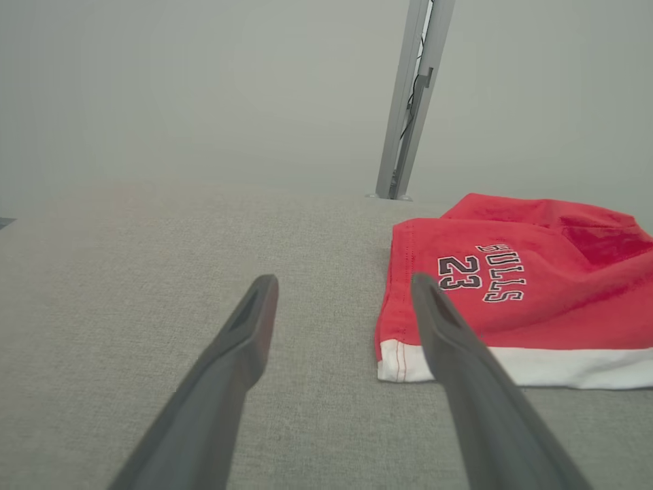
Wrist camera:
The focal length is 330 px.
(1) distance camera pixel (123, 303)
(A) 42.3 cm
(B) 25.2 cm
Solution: B
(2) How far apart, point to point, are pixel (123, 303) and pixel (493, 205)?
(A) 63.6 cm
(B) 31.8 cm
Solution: B
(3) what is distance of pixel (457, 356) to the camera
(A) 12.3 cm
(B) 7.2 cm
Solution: B
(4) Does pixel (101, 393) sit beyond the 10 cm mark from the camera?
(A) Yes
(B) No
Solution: A
